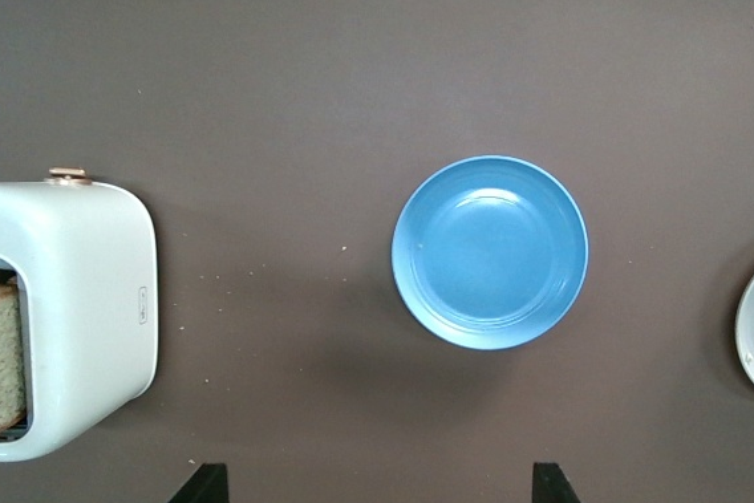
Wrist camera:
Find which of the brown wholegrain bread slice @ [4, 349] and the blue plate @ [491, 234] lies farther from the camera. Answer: The blue plate
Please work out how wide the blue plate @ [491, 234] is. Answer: About 20 centimetres
